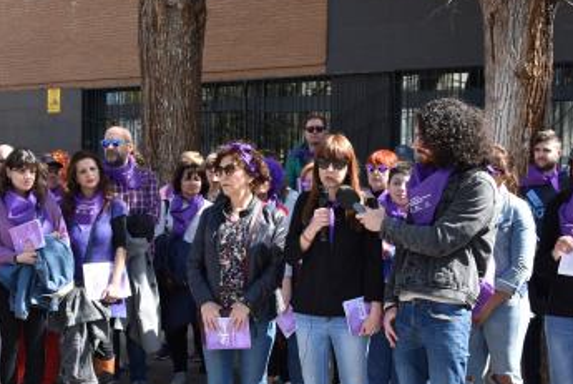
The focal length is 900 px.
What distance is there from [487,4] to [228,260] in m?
4.11

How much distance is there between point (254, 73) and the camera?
14.2 m

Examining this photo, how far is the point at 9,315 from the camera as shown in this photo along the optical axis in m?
5.84

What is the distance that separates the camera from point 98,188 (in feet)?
20.6

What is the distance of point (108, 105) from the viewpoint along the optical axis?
16.0 m

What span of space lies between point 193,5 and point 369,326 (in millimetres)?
5273

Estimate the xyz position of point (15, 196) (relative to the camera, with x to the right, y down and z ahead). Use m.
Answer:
(-1.79, 0.03, 5.87)

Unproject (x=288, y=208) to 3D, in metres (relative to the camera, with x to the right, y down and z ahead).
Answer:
(0.01, 0.12, 6.71)

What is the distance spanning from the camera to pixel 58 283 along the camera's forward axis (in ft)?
19.0

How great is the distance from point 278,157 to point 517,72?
21.3 feet

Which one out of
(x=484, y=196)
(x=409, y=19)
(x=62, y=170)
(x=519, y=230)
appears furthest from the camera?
(x=409, y=19)

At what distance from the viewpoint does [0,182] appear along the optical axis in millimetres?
5920

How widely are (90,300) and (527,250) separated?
2.85 metres

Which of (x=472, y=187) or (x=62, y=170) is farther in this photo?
(x=62, y=170)

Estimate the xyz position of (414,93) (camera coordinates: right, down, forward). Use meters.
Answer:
(1.81, -1.39, 12.85)

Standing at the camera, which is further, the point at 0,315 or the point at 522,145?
the point at 522,145

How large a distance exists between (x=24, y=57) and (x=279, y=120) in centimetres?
565

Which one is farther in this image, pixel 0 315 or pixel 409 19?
pixel 409 19

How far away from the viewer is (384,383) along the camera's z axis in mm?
5298

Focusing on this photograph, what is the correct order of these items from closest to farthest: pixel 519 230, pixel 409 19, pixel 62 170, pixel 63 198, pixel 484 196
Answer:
pixel 484 196, pixel 519 230, pixel 63 198, pixel 62 170, pixel 409 19

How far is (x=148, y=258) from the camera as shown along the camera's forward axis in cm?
664

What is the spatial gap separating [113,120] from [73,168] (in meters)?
9.79

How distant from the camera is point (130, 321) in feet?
21.2
